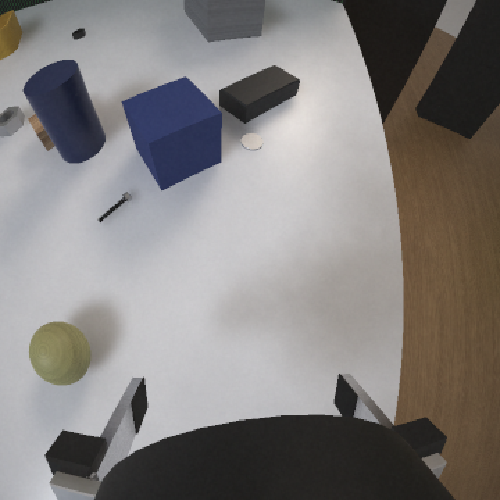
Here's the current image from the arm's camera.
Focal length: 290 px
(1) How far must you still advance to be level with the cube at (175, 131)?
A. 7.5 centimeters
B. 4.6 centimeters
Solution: A
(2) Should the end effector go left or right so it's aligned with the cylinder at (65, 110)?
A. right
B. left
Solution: B
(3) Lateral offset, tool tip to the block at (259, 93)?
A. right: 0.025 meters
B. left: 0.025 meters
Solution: A
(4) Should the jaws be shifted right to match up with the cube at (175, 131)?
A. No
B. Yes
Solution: A
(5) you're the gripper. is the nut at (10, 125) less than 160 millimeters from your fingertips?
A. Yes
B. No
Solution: B
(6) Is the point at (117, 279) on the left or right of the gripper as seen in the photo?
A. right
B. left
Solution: B
